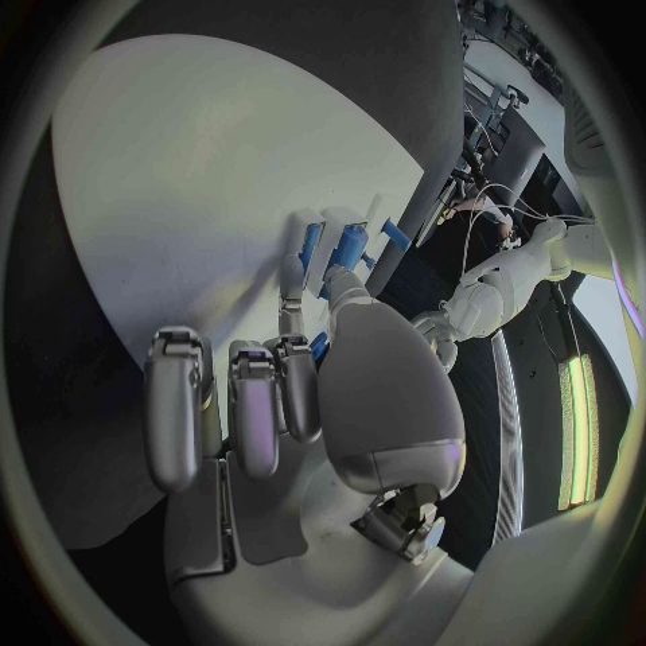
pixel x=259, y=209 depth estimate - 85mm.
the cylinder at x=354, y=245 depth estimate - 132mm.
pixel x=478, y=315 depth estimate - 253mm.
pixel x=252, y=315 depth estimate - 139mm.
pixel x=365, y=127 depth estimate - 97mm.
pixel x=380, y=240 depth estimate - 255mm.
